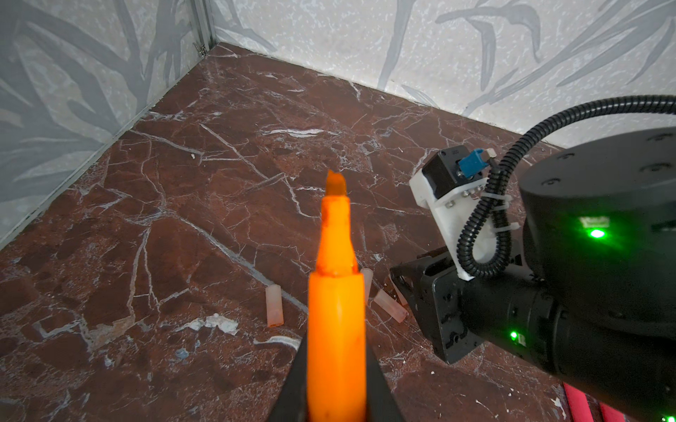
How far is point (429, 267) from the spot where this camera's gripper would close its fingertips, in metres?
0.123

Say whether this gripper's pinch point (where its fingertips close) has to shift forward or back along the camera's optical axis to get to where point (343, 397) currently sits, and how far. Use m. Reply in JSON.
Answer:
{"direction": "back", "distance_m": 0.037}

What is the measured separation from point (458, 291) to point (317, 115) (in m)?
0.350

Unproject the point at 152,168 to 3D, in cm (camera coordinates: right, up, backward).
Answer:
(-23.7, 4.9, -30.5)

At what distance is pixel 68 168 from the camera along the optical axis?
1.042ft

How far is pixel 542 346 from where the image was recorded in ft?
0.433

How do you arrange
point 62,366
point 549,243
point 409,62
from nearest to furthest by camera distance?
1. point 549,243
2. point 62,366
3. point 409,62

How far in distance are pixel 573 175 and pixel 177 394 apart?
30.0 centimetres

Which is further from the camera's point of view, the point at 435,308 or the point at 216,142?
the point at 216,142

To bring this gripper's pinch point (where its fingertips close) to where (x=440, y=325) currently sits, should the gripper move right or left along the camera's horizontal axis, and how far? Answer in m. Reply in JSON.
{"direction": "right", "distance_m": 0.076}

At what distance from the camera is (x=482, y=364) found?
0.257 meters

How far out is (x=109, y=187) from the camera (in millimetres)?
281

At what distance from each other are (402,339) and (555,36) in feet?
1.821

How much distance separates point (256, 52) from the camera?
0.494 metres

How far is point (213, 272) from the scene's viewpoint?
254 mm

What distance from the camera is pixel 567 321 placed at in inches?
4.84

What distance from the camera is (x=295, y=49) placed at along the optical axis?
0.512 metres

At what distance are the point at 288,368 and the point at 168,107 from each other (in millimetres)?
386

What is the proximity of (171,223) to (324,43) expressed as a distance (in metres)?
0.438

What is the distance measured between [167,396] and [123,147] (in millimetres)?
287

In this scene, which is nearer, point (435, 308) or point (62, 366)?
point (435, 308)

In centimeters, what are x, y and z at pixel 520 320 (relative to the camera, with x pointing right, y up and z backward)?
(11.1, -6.3, -14.3)

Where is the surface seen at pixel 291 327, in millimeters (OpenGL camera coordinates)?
(-46, -111, -241)

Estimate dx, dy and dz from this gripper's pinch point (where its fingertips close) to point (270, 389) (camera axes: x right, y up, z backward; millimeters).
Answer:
(-59, -100, -118)

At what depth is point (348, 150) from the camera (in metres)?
0.393

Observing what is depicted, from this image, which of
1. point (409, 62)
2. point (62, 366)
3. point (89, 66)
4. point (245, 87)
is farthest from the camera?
point (409, 62)

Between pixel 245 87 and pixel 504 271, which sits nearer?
pixel 504 271
